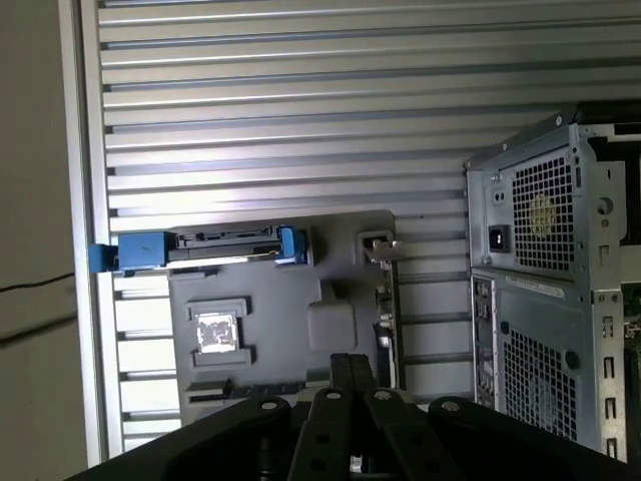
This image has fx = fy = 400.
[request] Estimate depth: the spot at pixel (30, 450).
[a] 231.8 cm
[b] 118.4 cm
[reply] b
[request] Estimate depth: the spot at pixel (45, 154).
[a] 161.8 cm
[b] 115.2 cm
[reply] b
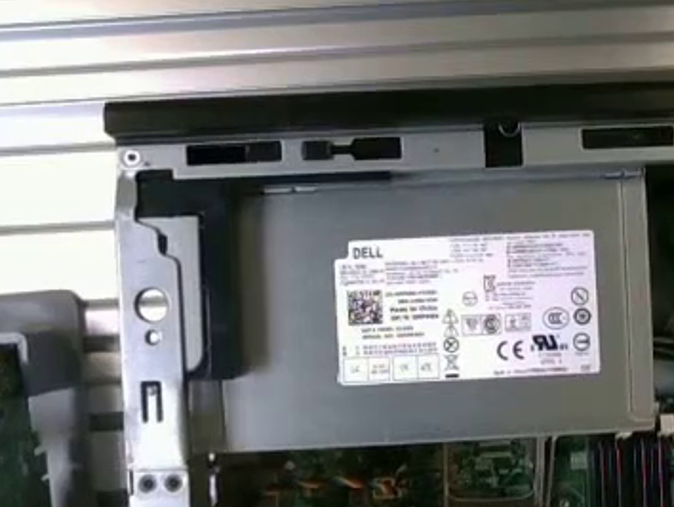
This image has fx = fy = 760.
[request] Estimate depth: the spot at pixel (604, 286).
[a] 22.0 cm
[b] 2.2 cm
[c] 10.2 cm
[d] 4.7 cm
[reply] a
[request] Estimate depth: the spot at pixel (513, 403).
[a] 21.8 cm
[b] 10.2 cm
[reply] a
